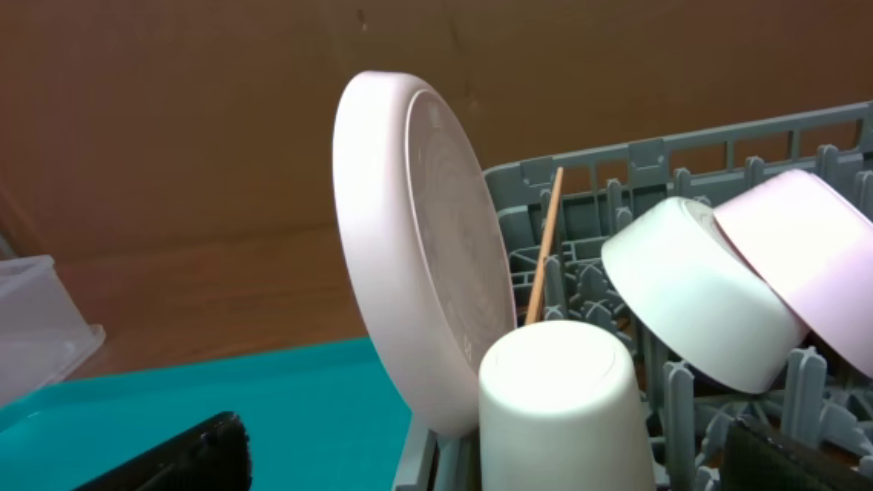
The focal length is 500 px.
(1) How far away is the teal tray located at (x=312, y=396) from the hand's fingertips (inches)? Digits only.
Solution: 12.9
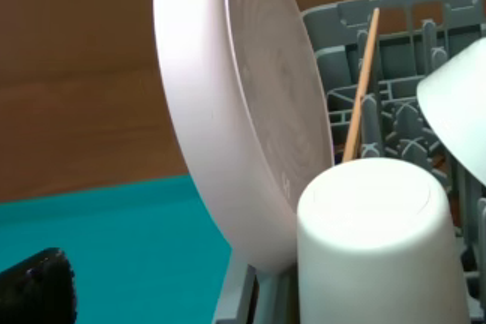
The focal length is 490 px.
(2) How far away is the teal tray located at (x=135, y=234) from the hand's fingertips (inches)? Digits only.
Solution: 12.7
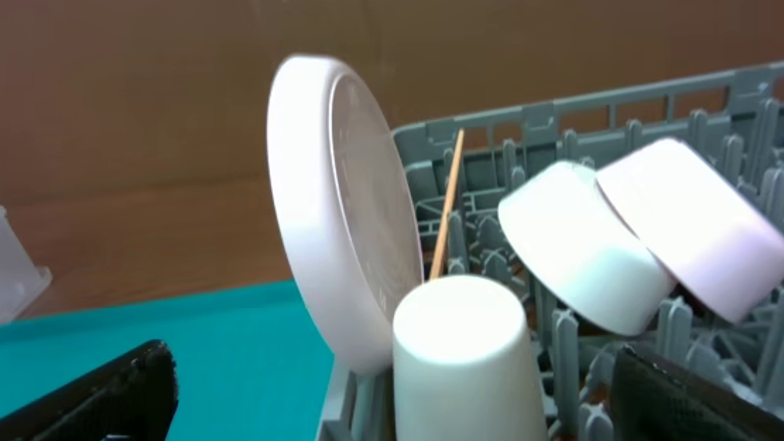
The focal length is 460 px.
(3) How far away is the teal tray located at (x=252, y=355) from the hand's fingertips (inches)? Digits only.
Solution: 12.4
